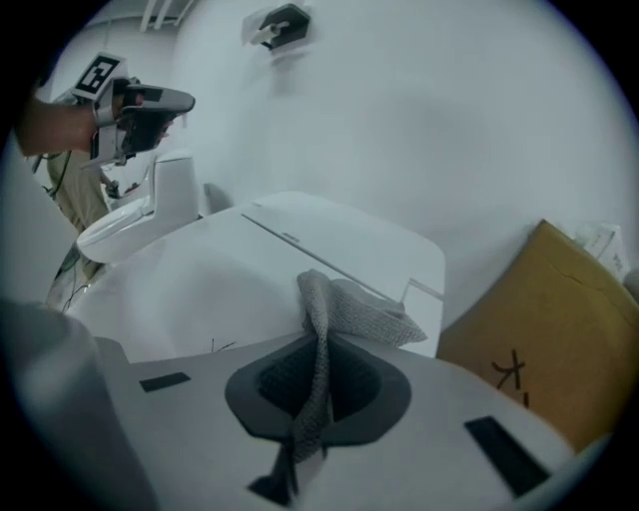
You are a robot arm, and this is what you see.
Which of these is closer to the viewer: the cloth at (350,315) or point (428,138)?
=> The cloth at (350,315)
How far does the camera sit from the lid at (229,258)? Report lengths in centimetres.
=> 17.9 centimetres
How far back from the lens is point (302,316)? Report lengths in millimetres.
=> 133 millimetres
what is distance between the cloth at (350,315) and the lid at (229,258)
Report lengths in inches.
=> 6.5 inches
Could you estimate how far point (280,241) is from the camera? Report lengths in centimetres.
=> 21.7 centimetres
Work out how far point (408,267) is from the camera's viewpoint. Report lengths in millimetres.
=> 197 millimetres
